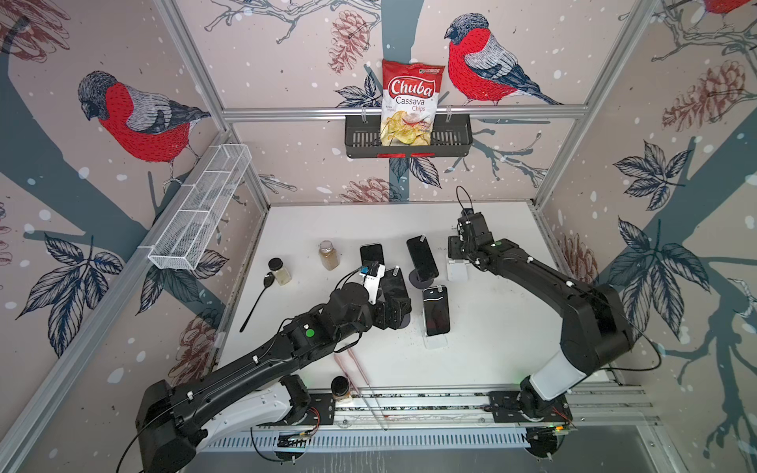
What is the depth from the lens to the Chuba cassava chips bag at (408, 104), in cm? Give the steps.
True span ≈ 16.7 cm
Opposite edges: (381, 102), (436, 107)
Span in pixels = √((436 - 381)² + (107 - 102)²) = 55 px
Focal length ≈ 290 px
Distance from the camera = focal length × true span / span in pixels = 290 × 16.7 / 55 = 88.1 cm
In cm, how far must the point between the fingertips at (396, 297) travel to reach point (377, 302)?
10.3
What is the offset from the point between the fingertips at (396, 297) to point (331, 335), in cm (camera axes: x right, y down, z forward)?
-12.8, 2.8, -18.4
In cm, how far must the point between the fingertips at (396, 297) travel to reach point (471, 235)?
24.6
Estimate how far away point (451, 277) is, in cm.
96.9
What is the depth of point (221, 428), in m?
0.497
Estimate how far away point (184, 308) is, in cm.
80.0
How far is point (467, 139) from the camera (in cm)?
94.5
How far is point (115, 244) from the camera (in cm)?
65.4
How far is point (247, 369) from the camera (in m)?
0.464
